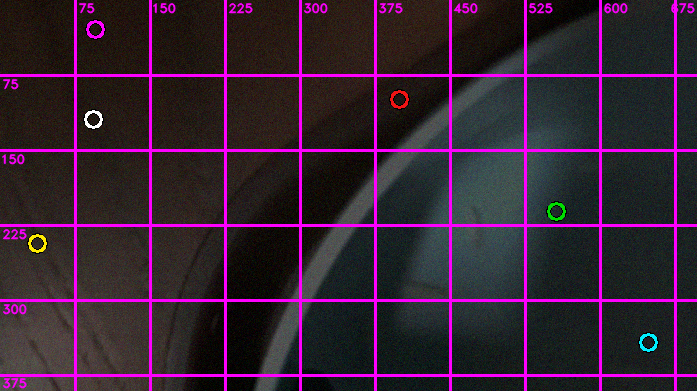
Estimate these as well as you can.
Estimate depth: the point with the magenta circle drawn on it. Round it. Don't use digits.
twelve centimetres
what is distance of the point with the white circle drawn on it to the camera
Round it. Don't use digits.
twelve centimetres
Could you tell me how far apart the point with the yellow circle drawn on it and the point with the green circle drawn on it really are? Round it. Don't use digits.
nine centimetres
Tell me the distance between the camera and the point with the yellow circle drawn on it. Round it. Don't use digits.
twelve centimetres
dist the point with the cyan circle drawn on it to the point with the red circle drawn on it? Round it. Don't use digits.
six centimetres
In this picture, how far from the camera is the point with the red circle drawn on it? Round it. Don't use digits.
twelve centimetres
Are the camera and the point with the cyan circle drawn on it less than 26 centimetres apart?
yes
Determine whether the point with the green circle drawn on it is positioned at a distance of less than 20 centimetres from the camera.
yes
